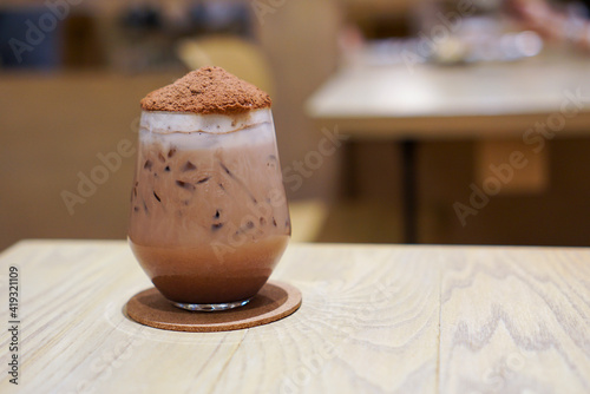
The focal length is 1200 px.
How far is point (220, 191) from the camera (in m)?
0.689
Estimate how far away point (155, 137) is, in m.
0.695
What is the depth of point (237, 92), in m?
0.693
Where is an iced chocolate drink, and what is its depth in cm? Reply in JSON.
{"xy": [209, 192], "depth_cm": 68.8}
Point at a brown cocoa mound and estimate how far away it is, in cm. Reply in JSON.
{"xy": [207, 94], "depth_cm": 68.8}
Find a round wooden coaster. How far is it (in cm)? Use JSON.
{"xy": [215, 321], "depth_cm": 70.1}
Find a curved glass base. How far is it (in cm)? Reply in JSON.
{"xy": [211, 306], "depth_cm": 72.0}
